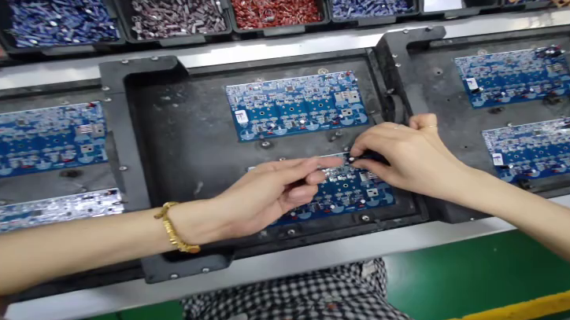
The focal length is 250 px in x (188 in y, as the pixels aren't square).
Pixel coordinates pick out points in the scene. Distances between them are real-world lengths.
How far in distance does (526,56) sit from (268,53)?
0.354m

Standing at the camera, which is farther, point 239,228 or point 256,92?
point 256,92

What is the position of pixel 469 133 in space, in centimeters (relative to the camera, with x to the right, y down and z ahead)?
(23.9, -4.5, 30.4)

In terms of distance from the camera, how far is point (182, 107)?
0.992ft

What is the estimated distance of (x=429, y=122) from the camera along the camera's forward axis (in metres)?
0.238

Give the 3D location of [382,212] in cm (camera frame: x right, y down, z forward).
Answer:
(11.8, 8.5, 28.8)

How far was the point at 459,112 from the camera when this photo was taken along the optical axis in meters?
0.308

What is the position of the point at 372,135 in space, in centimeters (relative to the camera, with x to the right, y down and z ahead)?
(9.0, -3.3, 24.5)

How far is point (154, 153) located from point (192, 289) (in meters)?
0.207

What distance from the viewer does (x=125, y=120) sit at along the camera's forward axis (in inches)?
10.06

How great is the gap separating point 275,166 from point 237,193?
0.181ft

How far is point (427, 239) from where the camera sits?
0.287 m

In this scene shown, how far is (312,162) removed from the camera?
236 mm

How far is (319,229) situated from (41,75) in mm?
395

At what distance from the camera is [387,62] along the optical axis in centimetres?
28.4

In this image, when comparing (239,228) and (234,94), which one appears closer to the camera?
(239,228)

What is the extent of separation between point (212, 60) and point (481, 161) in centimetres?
37.3

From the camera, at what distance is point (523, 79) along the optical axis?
316 mm

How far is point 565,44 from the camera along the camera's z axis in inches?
12.89

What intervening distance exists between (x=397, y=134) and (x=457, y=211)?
0.418 ft
